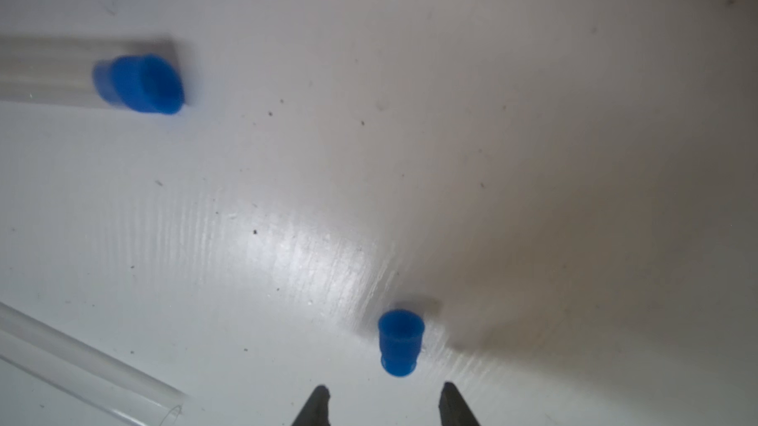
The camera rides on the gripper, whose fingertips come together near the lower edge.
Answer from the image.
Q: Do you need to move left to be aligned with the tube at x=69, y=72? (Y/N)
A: Y
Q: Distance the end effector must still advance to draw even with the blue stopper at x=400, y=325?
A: To be level with the blue stopper at x=400, y=325, the gripper must still advance 2.1 cm.
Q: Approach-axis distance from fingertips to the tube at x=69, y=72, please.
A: Looking down the gripper's axis, the fingertips are behind the tube at x=69, y=72 by 4.9 cm.
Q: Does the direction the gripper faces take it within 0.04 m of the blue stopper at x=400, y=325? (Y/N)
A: Y
